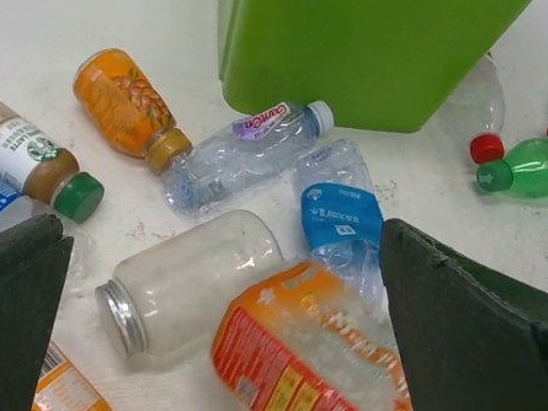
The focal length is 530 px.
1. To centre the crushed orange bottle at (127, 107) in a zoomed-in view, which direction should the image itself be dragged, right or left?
right
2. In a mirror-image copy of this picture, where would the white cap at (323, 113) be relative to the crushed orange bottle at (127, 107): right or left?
left
